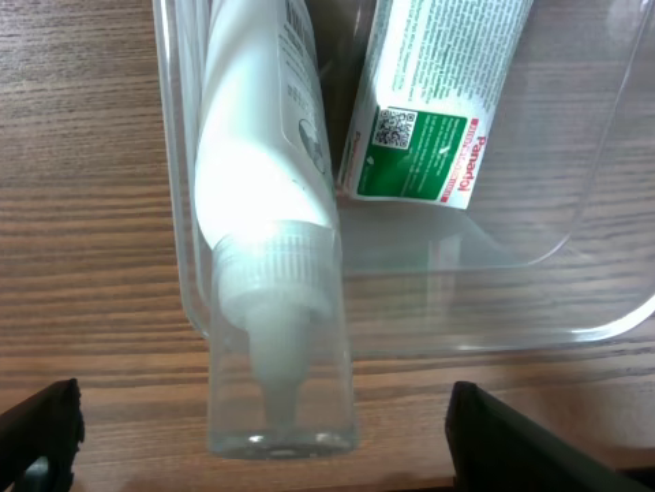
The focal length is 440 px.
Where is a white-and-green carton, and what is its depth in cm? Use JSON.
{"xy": [444, 41], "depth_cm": 14.6}
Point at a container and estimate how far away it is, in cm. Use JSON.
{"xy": [541, 268], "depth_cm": 22.8}
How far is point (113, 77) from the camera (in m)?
0.180
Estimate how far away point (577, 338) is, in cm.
24.9
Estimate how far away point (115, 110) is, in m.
0.185
